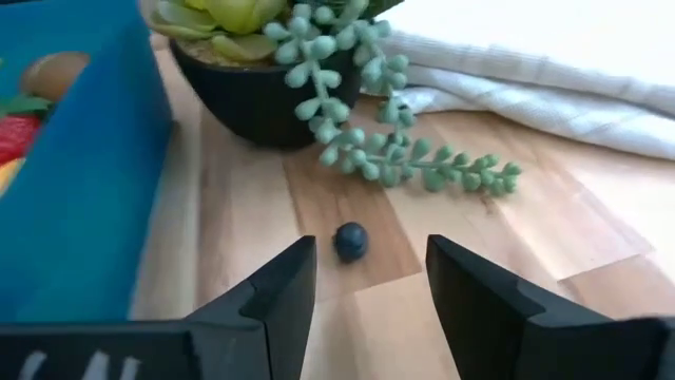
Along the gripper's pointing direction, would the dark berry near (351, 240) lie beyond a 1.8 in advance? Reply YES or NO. NO.
